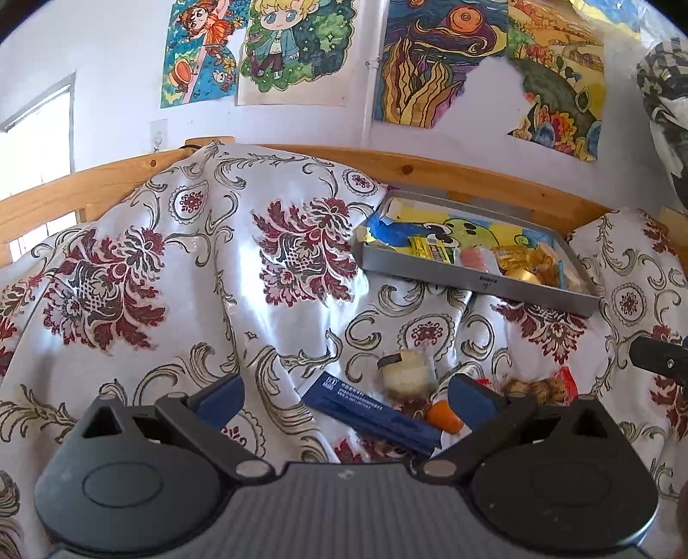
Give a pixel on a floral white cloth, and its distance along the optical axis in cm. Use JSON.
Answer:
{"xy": [215, 258], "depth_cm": 32.8}

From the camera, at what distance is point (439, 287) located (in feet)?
1.361

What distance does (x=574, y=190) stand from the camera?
558 mm

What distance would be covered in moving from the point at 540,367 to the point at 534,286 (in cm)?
10.4

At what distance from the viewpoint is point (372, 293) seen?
0.417m

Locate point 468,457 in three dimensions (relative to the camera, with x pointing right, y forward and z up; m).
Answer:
(0.027, 0.062, -0.036)

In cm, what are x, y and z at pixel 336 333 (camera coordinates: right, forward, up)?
(-1.2, 36.6, -4.0)

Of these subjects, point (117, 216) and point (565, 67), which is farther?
point (565, 67)

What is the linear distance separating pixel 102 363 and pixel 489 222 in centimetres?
63.3

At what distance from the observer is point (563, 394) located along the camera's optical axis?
0.292m

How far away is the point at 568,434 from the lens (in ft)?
0.200

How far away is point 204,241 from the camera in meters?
0.354

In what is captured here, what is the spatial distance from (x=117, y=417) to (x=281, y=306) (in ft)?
0.925

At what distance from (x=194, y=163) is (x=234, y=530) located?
0.527 m

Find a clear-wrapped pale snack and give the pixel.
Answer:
[406, 370]

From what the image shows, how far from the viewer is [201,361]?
277mm

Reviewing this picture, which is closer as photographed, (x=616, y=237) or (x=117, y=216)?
(x=117, y=216)

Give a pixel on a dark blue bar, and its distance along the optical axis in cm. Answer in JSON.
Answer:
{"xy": [370, 406], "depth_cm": 27.9}

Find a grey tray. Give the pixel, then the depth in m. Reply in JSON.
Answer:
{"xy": [481, 281], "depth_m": 0.380}

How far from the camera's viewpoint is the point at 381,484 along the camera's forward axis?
5.5 centimetres

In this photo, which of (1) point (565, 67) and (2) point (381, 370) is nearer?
(2) point (381, 370)
